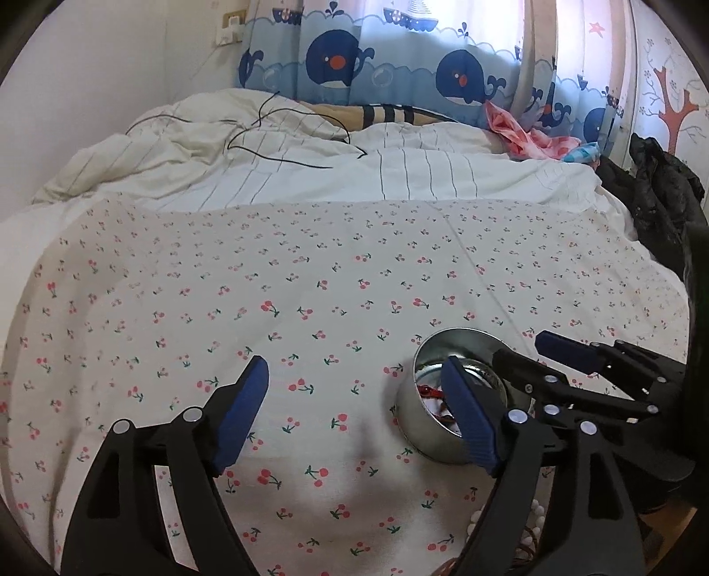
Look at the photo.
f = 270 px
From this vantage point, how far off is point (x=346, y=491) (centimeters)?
About 14.4 centimeters.
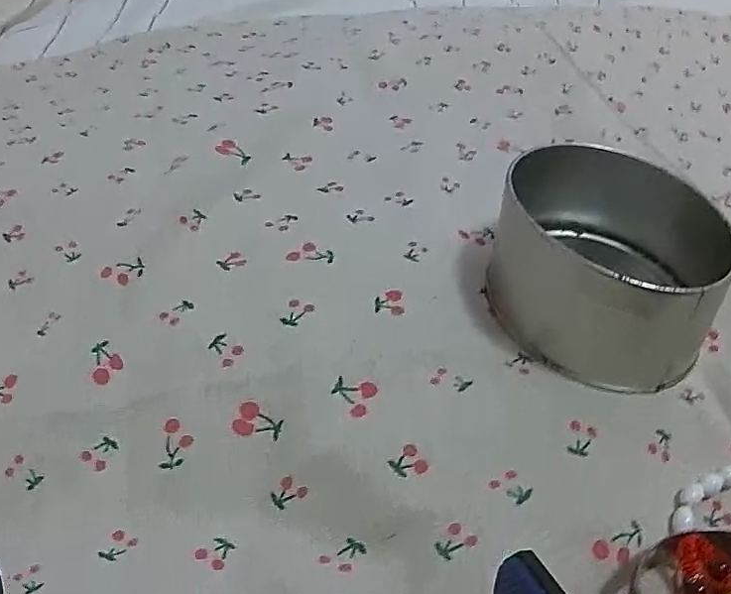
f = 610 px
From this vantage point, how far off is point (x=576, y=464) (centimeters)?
About 18.6 centimeters.
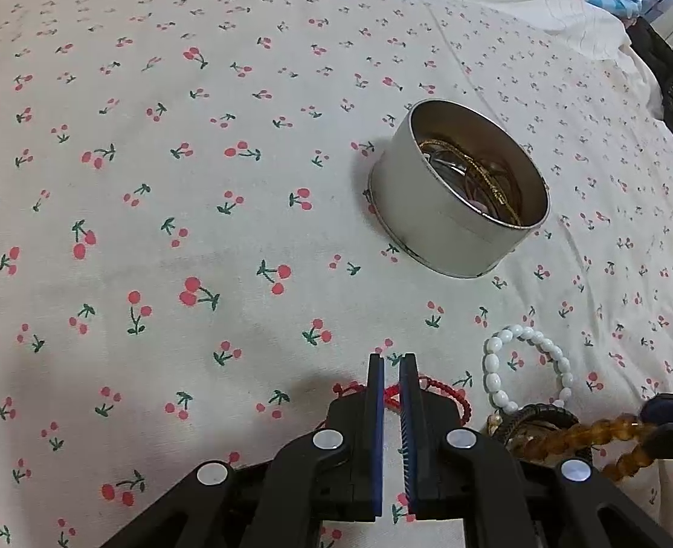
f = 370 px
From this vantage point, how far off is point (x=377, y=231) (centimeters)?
About 19.3 centimeters.
